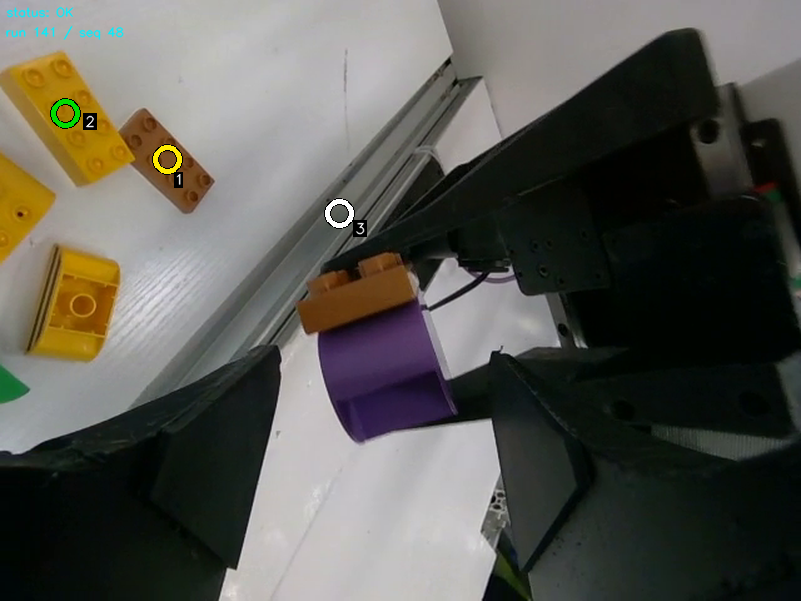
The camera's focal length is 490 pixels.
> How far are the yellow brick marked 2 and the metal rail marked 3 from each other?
about 25.3 centimetres
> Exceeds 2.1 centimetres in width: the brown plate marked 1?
yes
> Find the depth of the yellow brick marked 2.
about 26.0 centimetres
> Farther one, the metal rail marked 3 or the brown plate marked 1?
the metal rail
